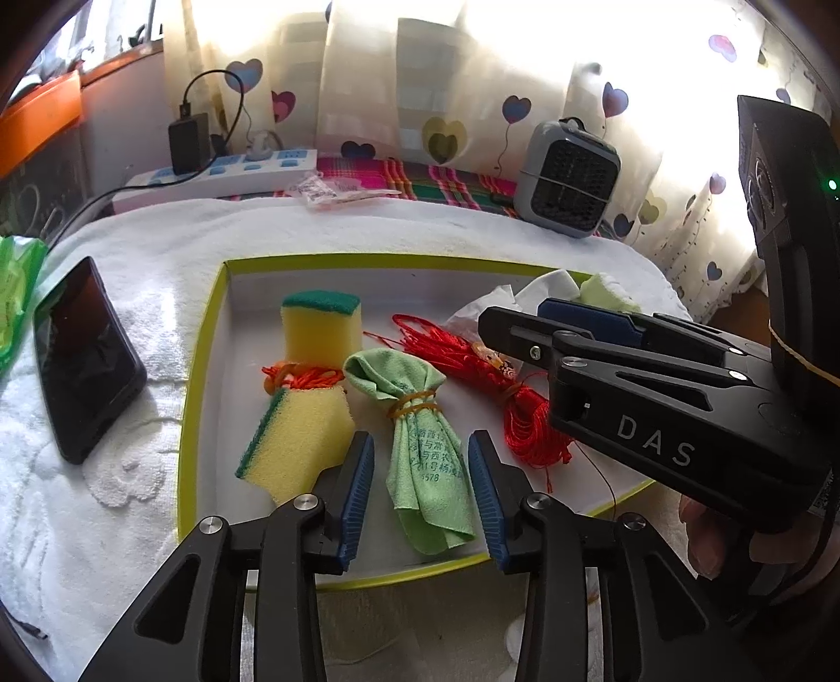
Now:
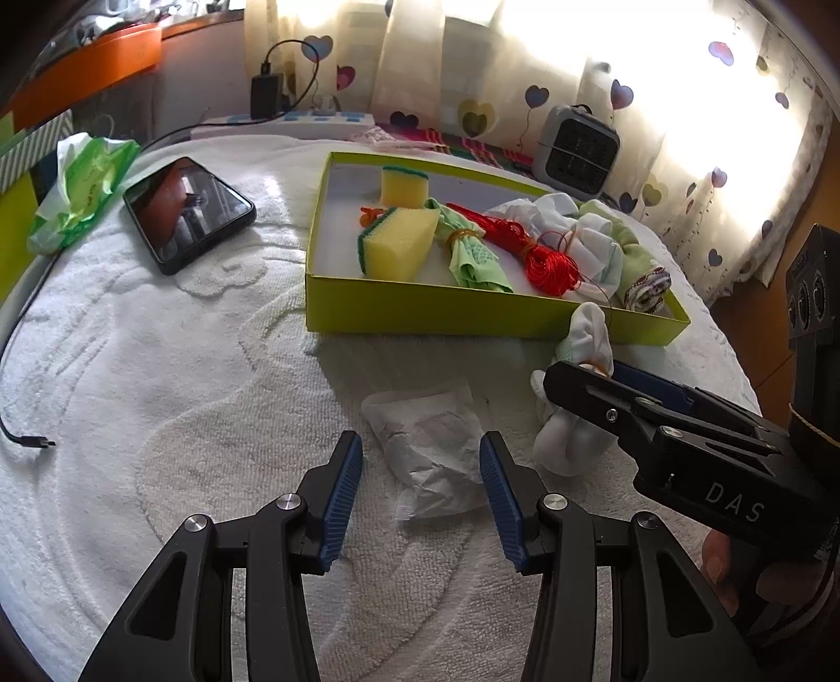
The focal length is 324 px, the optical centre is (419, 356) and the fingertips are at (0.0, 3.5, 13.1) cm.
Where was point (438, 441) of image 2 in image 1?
out of view
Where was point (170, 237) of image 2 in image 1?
[70, 404]
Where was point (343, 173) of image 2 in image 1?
[248, 286]
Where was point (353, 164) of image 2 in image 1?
[259, 273]
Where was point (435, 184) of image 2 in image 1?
[380, 282]
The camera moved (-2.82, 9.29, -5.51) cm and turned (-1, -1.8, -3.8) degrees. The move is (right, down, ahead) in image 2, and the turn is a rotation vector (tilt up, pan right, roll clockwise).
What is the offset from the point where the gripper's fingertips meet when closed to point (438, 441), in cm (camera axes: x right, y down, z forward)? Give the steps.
Match in image 1: out of view, so can't triangulate
Estimated depth ≈ 12.3 cm
Right of the camera = (x - centre x) * depth / focal length = (438 - 419) * 12.3 / 324 = 0.7 cm
Down from the camera = (y - centre y) * depth / focal length = (441 - 356) * 12.3 / 324 = 3.2 cm
Offset = (right, down, depth) - fingertips = (0.7, 3.2, 12.3) - (0.0, 3.5, 13.1) = (0.7, -0.3, -0.8) cm
Would closing now pinch that exact spot? yes
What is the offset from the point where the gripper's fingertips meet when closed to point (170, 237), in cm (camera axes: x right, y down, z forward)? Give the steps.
Match in image 1: (70, 404)
Lens distortion: too large to triangulate
Estimated depth ≈ 15.3 cm
Right of the camera ≈ -16.0 cm
Down from the camera ≈ -7.7 cm
Offset = (right, down, depth) - fingertips = (-16.0, -7.7, 15.3) - (0.0, 3.5, 13.1) = (-16.0, -11.2, 2.2) cm
Would closing now pinch that exact spot? no
